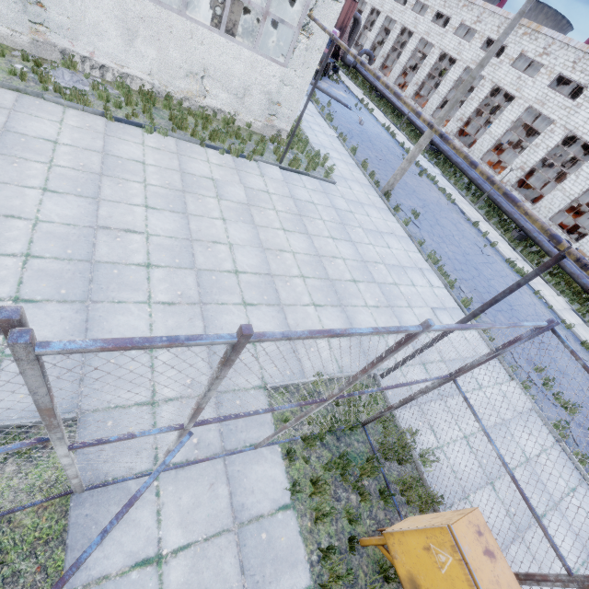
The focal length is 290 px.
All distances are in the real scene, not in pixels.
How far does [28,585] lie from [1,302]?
3.87 metres

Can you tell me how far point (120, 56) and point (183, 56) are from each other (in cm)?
210

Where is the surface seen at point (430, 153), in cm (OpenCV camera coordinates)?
(1302, -1355, 2825)

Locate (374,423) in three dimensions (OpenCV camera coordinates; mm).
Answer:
(1742, 2830, 6445)

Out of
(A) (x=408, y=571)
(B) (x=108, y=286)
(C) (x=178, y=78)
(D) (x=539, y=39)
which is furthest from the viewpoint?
(D) (x=539, y=39)

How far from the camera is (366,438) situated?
6.14m

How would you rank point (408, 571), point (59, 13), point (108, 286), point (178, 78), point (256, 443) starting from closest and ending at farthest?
point (408, 571), point (256, 443), point (108, 286), point (59, 13), point (178, 78)

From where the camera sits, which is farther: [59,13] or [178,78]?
[178,78]

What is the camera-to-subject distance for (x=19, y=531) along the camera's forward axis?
133 inches

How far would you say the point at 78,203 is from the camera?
662cm

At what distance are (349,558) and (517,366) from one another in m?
9.59

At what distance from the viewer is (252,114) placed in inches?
508

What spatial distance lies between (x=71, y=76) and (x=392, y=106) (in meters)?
36.7

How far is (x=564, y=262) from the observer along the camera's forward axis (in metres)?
19.8

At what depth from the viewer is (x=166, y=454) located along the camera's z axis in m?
3.33

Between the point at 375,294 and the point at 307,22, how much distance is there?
1036cm

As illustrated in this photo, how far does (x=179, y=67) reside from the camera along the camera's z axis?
10.9 metres

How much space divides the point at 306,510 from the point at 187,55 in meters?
14.1

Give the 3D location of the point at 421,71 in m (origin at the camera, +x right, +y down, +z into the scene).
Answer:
(15.07, -26.57, 35.06)

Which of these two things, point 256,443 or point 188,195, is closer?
point 256,443

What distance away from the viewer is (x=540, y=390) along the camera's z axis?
10.4 m

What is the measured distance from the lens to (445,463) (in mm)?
6637

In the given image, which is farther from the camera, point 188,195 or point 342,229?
point 342,229
